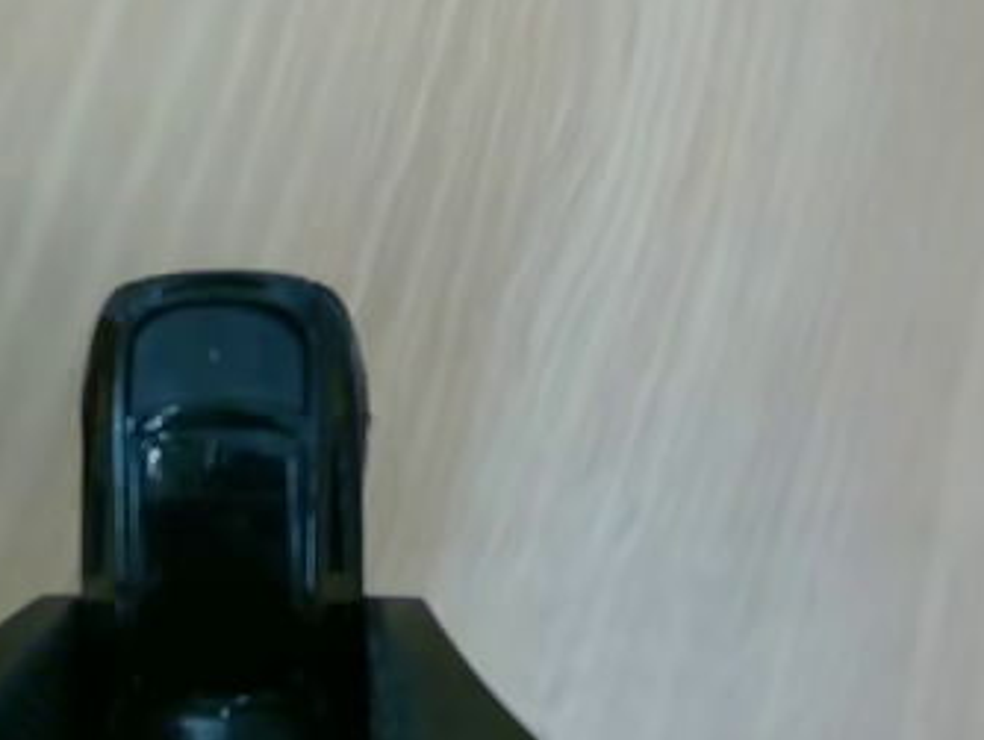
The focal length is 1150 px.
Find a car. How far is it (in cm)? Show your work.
Location: (222, 393)
Edges: (86, 616), (360, 618)
Size in the image = √((360 - 86)² + (618 - 616)²) = 274 px
Real size ≈ 2.7 cm
Depth = focal length · real size / size in the image = 1150 · 2.7 / 274 = 11.3 cm
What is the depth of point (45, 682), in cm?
10.2
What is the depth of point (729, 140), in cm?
20.1
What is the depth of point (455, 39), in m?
0.198
